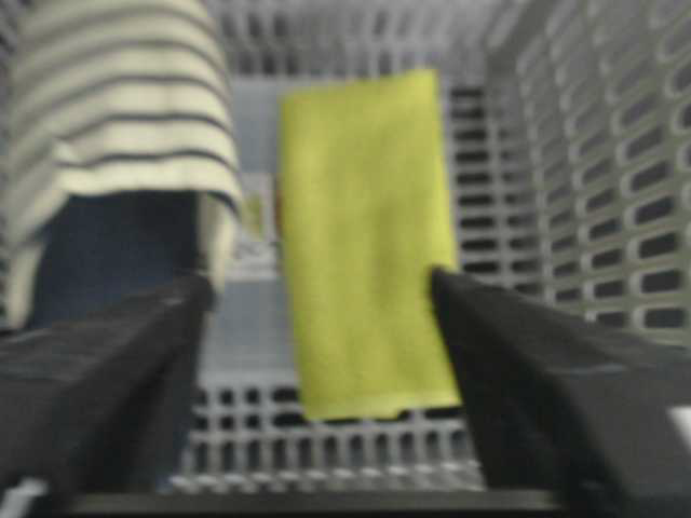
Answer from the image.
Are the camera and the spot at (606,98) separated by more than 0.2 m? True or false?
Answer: True.
